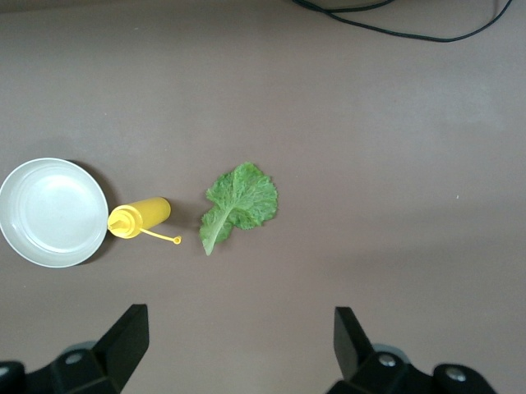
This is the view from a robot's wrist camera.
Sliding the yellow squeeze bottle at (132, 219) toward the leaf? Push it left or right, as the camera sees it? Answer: right
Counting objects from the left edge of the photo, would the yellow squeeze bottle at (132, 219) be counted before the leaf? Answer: yes
